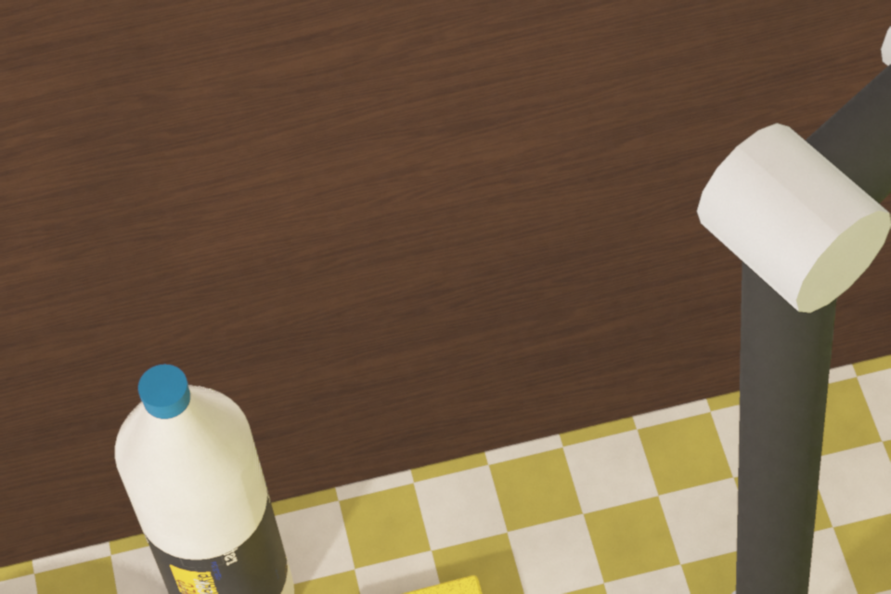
Between pixel (105, 422) and the bottle at (200, 490), which is further from where the shot was taken? Reply in plain English. Answer: It would be pixel (105, 422).
How do pixel (82, 466) and pixel (826, 306) compare, which is closer to the camera? Reply in plain English. Answer: The closer one is pixel (826, 306).
Given pixel (744, 431) and pixel (501, 585), return the one closer to the camera. Reply in plain English. Answer: Pixel (744, 431) sits closer.
Depth of pixel (282, 548) from the viewer (feet)? Reply in plain English. Answer: The camera is 5.1 ft from pixel (282, 548).
i need the depth for pixel (708, 346)
In feet, please. Reply in plain English. Answer: It's roughly 7.9 ft from the lens.
